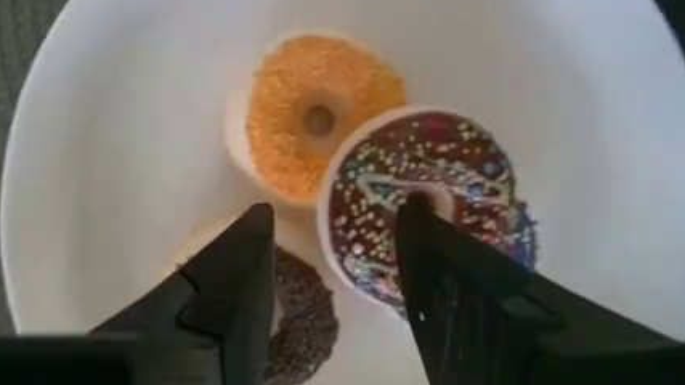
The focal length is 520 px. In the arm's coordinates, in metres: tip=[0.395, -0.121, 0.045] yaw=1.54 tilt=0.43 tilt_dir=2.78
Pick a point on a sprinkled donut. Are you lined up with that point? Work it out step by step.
Sprinkled donut: pixel (381, 228)
Spot straight below the gripper: (321, 231)
Gap right in the image ≈ 0.014 m
Gap up in the image ≈ 0.000 m
Image right, in the arm's axes = (cos(yaw), sin(yaw)) = (cos(1.54), sin(1.54)) = (0.031, 1.000)
Image up, in the arm's axes = (-sin(yaw), cos(yaw)) = (-1.000, 0.031)
Move = gap right × image right + gap up × image up = 0.014 × (0.031, 1.000) + 0.000 × (-1.000, 0.031) = (0.000, 0.014) m
Goal = tip + move = (0.395, -0.121) + (0.000, 0.014) = (0.395, -0.107) m
Length of the move = √(0.000² + 0.014²) = 0.014 m
Lined up (within 0.02 m)? 0.014 < 0.02, so yes
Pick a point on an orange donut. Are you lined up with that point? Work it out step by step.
Orange donut: pixel (316, 114)
Spot straight below the gripper: (321, 231)
Gap right in the image ≈ 0.003 m
Gap up in the image ≈ 0.027 m
Image right, in the arm's axes = (cos(yaw), sin(yaw)) = (cos(1.54), sin(1.54)) = (0.031, 1.000)
Image up, in the arm's axes = (-sin(yaw), cos(yaw)) = (-1.000, 0.031)
Move = gap right × image right + gap up × image up = 0.003 × (0.031, 1.000) + 0.027 × (-1.000, 0.031) = (-0.027, 0.004) m
Goal = tip + move = (0.395, -0.121) + (-0.027, 0.004) = (0.368, -0.117) m
Length of the move = √((-0.027)² + 0.004²) = 0.027 m
Lined up (within 0.02 m)? 0.027 ≥ 0.02, so no
